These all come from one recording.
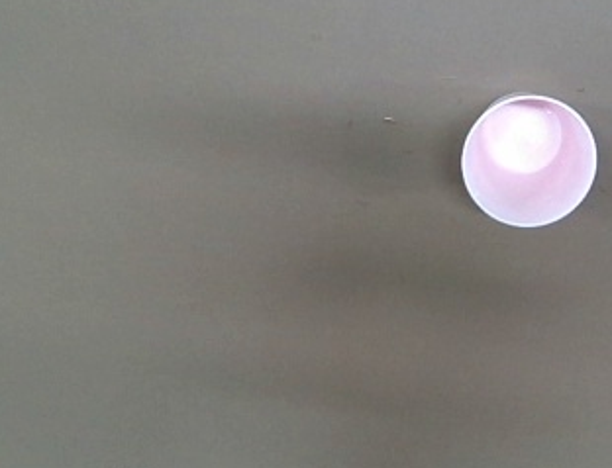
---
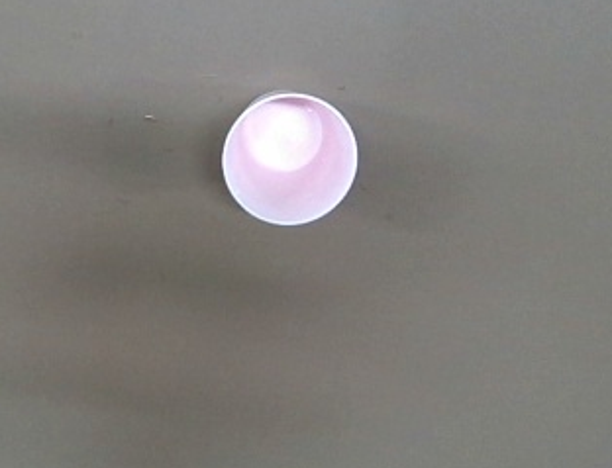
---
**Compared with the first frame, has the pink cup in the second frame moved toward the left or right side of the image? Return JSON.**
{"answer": "left"}

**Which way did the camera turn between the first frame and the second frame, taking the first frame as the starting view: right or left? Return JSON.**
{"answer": "right"}

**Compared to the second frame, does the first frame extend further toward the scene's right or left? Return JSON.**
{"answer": "left"}

